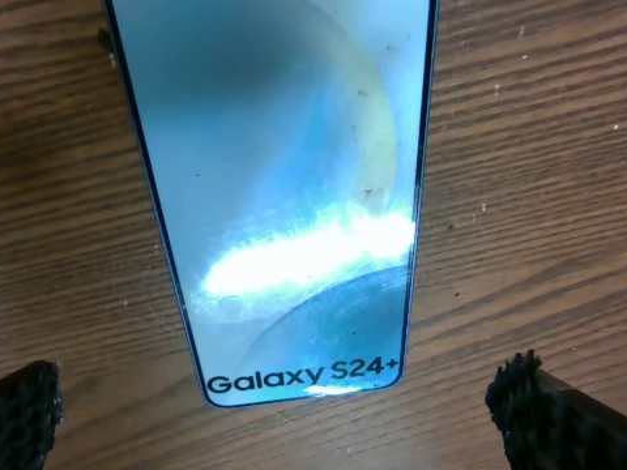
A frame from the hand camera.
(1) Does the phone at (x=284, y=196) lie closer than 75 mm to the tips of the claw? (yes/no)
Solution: Yes.
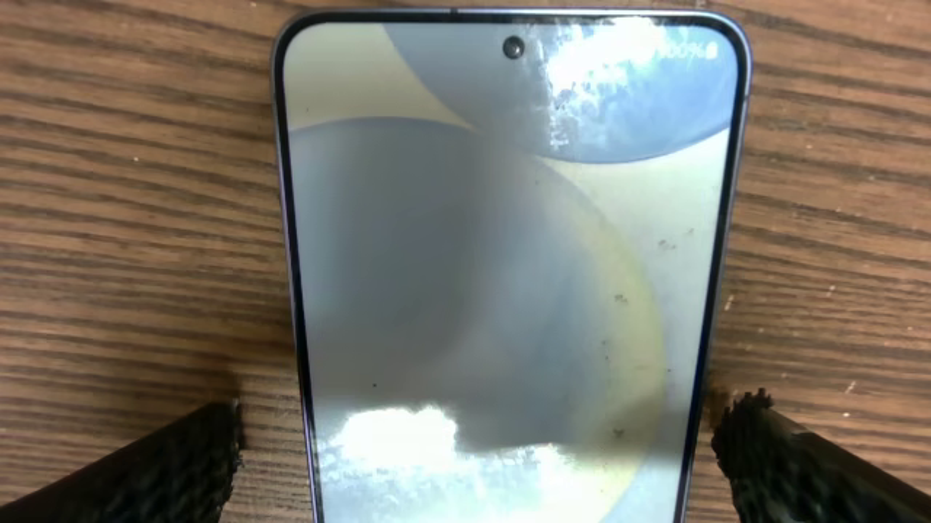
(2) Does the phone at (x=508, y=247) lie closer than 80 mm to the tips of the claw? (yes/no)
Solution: Yes.
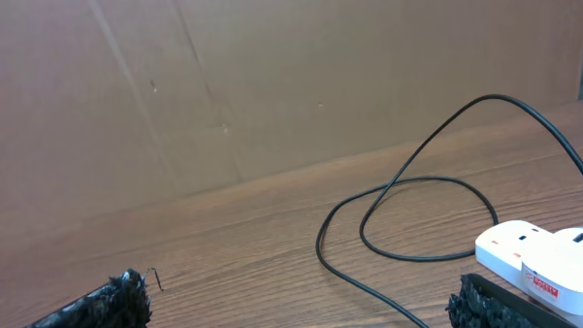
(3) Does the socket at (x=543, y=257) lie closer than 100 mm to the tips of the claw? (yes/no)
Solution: No.
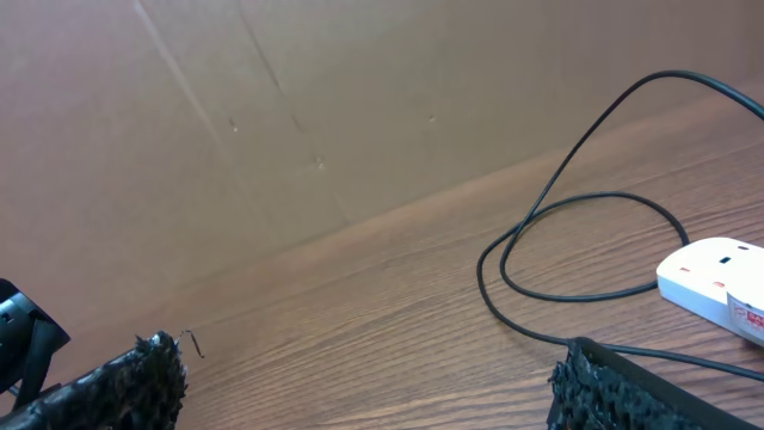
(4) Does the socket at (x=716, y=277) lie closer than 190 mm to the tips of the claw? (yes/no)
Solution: No.
